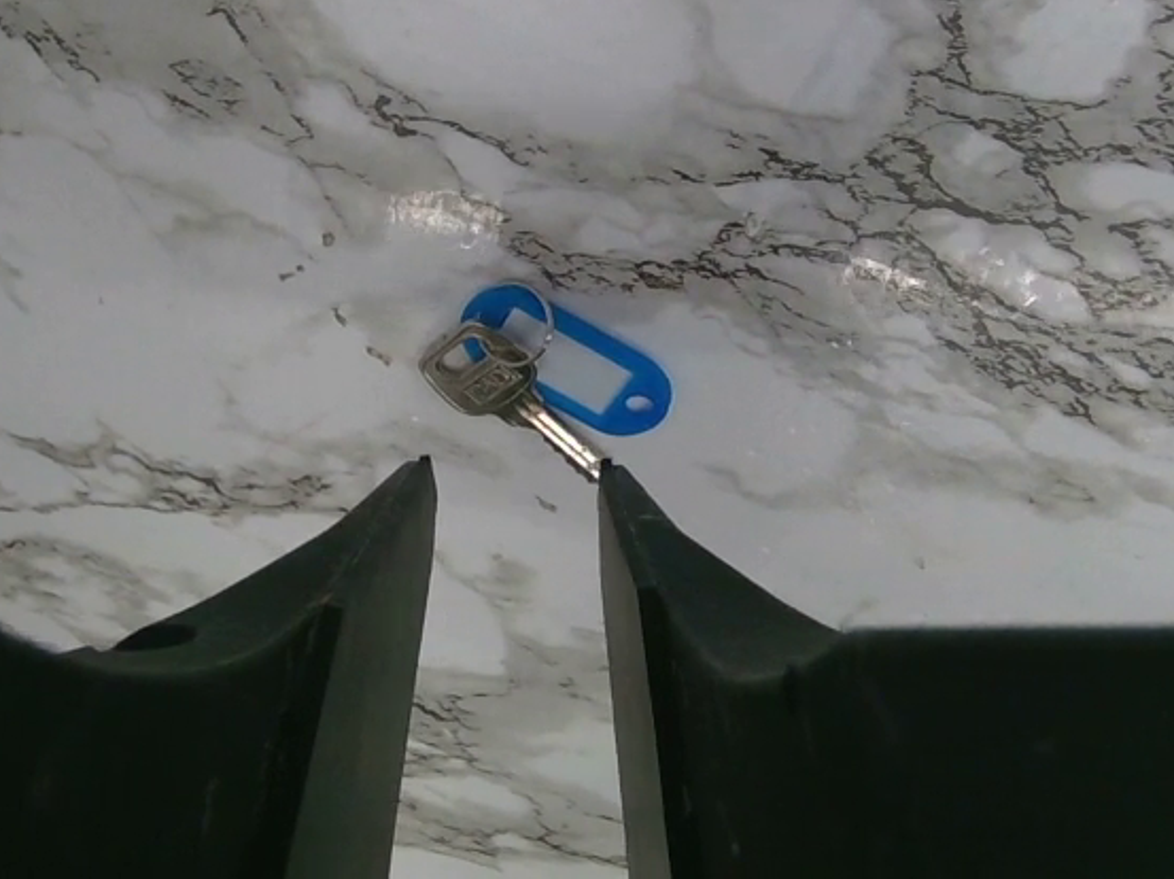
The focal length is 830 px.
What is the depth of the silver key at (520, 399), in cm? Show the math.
True size: about 4.7 cm
Edge pixels: (435, 342), (604, 455)
Apparent size = sqrt((604 - 435)^2 + (455 - 342)^2) = 203 px
Distance = focal length * true size / apparent size = 830 * 4.7 / 203 = 19.2 cm
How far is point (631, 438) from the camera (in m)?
0.189
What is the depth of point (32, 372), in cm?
20.0
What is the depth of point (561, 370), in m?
0.182
